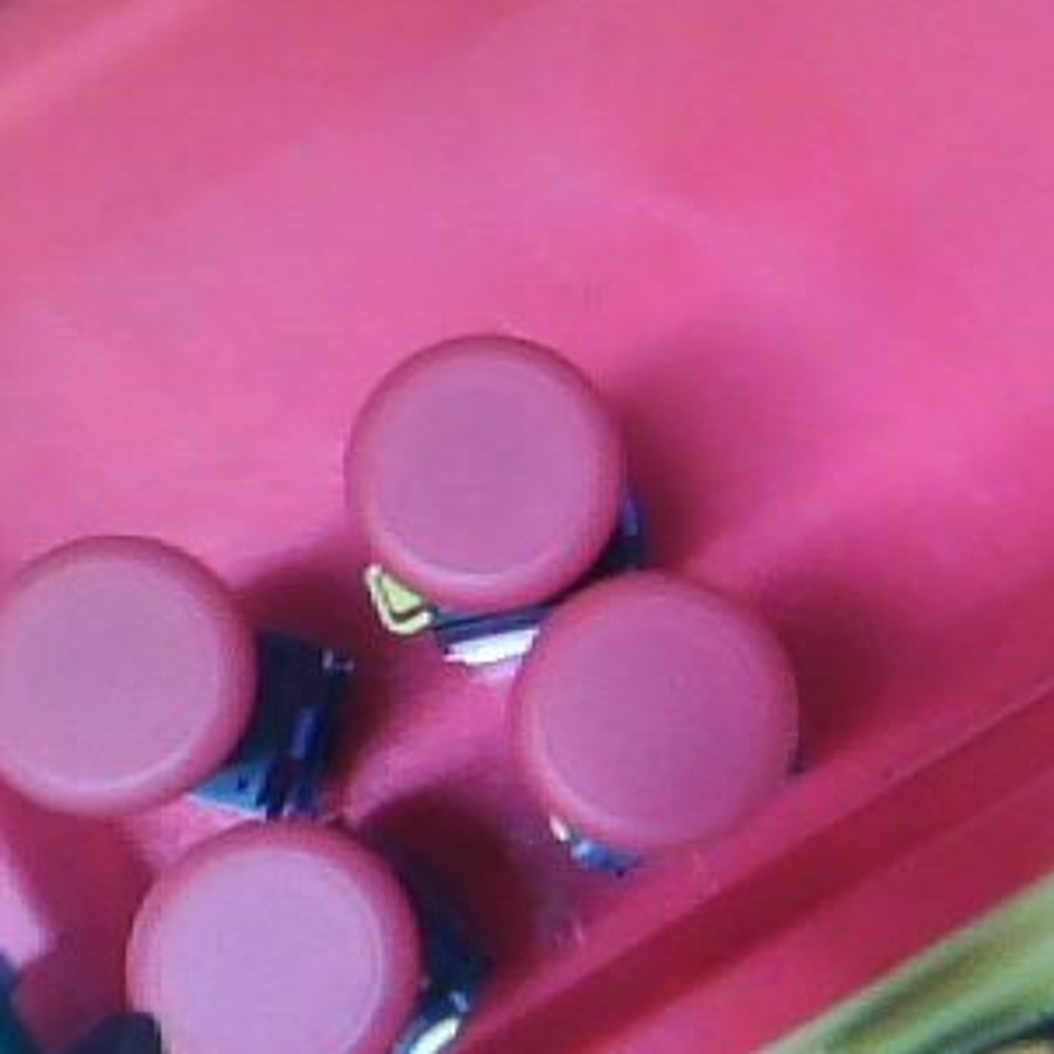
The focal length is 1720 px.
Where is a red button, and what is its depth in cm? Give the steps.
Location: (113, 660)
Edge pixels: (49, 553), (171, 798)
Size in the image = √((171 − 49)² + (798 − 553)²) = 274 px
True size ≈ 3.7 cm
Depth = focal length × true size ÷ size in the image = 1720 × 3.7 ÷ 274 = 23.2 cm
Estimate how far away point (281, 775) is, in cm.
27.3
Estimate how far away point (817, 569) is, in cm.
30.5
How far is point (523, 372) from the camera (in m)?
0.23
